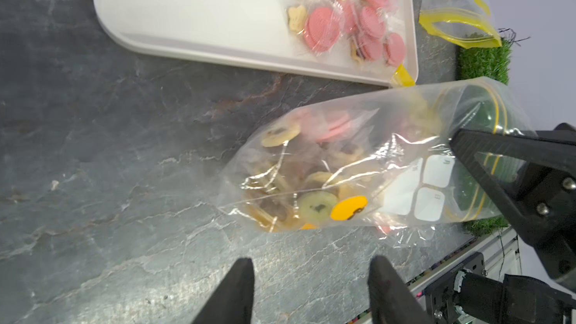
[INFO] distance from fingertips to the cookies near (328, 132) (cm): 9
